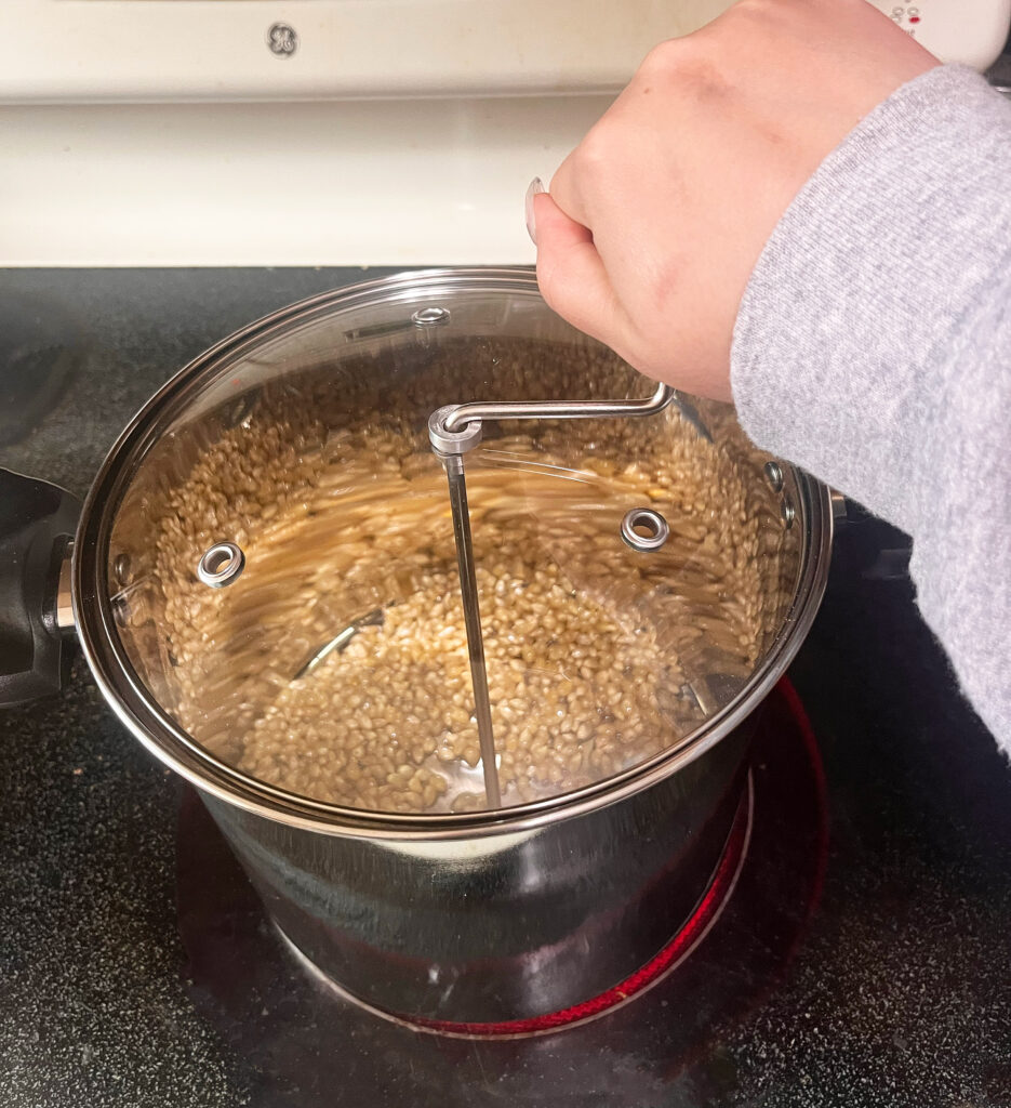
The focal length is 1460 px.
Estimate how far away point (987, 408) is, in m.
0.344
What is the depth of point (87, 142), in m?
0.677
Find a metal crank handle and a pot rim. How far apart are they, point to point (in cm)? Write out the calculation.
Metal crank handle: pixel (470, 416), depth ≈ 50.1 cm
Pot rim: pixel (321, 810), depth ≈ 43.2 cm
Gap across the image ≈ 13.0 cm
Depth gap = 50.1 − 43.2 = 6.9 cm
Total distance = √(gap across the image² + depth gap²) = √(13.0² + 6.9²) = 14.7 cm
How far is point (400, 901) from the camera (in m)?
0.471
